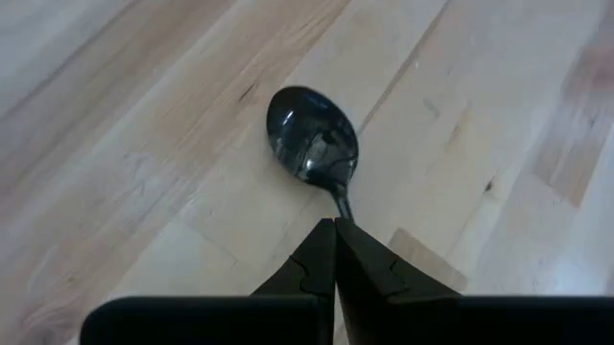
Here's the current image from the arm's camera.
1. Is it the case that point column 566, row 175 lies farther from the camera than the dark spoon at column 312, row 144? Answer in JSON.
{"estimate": true}
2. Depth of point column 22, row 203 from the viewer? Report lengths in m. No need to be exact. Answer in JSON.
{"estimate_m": 0.12}
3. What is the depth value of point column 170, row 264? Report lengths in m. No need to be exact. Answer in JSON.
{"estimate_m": 0.13}
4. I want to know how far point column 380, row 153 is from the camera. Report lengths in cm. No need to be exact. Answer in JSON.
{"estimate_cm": 16}
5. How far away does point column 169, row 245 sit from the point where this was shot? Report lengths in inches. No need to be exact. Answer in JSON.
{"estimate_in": 5}
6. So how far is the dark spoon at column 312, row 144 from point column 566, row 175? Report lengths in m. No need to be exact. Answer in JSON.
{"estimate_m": 0.16}
